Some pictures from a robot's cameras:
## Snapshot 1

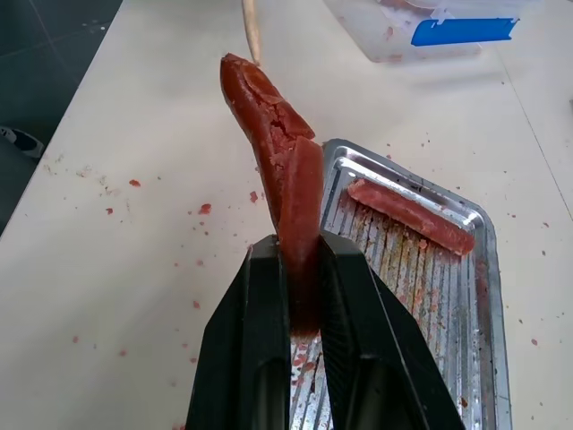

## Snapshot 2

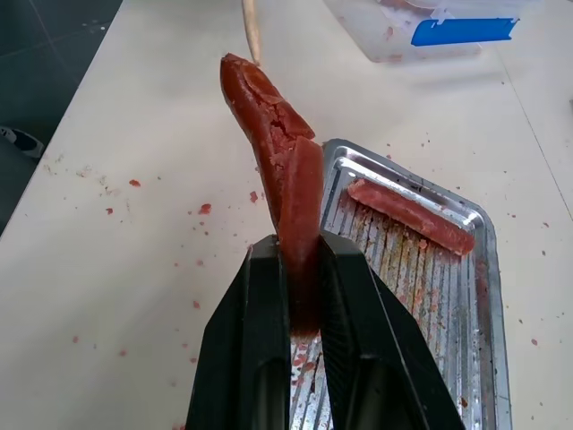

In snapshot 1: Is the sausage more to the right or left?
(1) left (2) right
2
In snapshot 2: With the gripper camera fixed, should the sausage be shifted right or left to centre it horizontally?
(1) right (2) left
2
